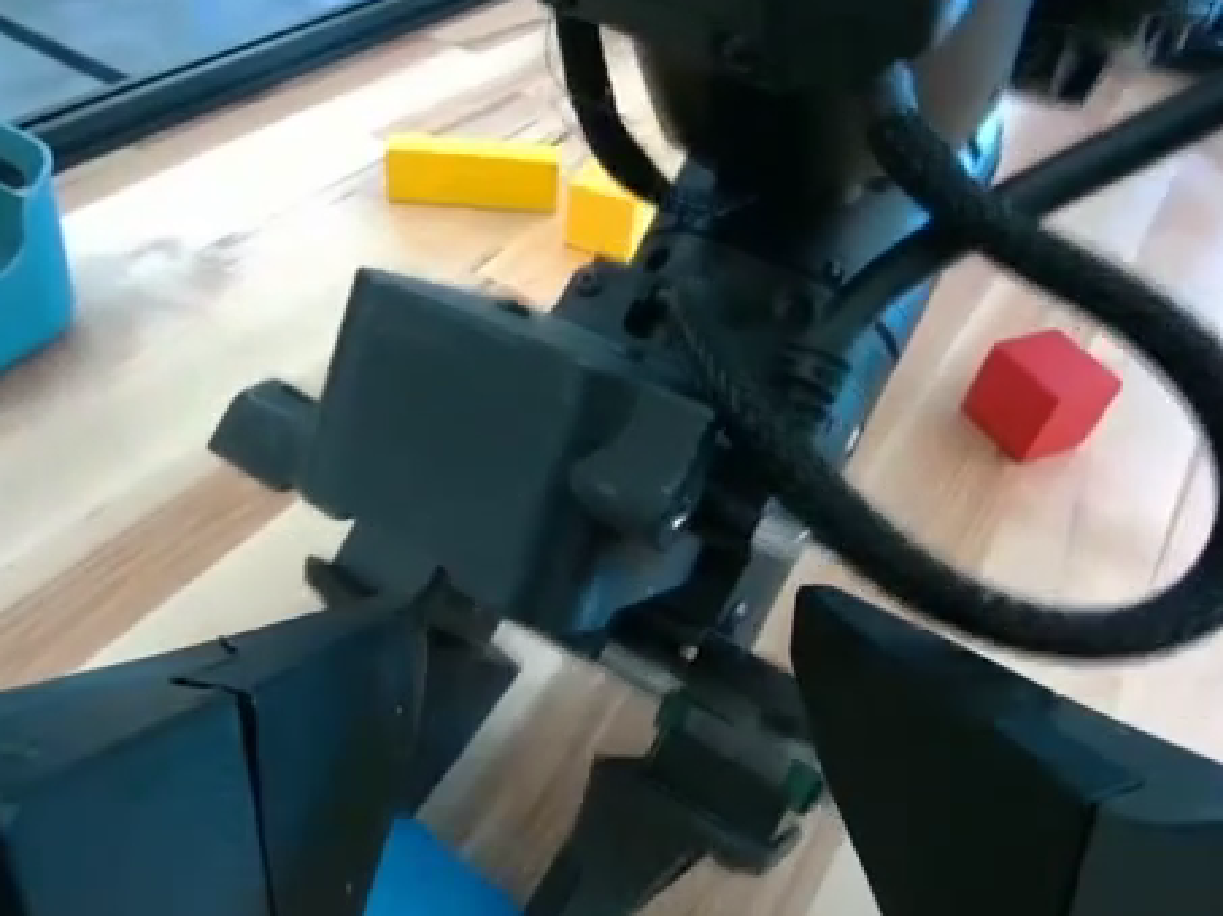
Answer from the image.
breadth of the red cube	4.2 cm
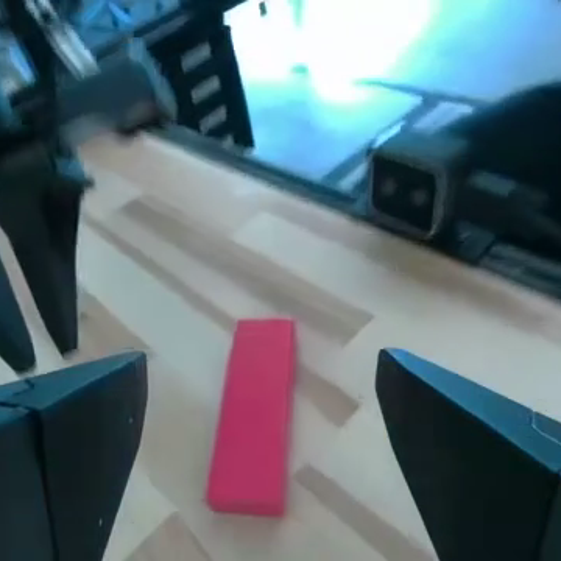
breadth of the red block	3.0 cm
